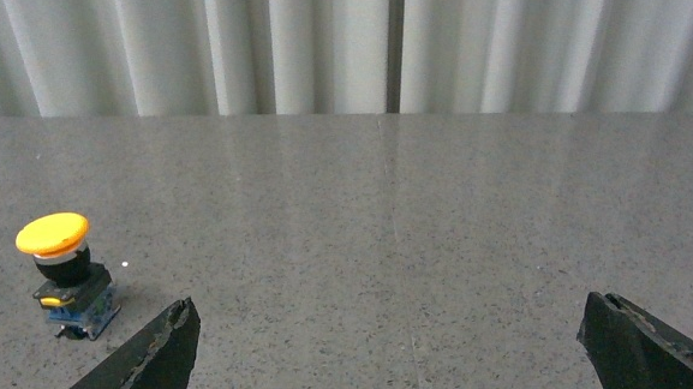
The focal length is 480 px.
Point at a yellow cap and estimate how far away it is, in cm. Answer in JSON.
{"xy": [53, 234], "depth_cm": 28.2}
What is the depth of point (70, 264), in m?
0.29
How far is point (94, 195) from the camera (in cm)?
48.2
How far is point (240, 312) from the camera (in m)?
0.33
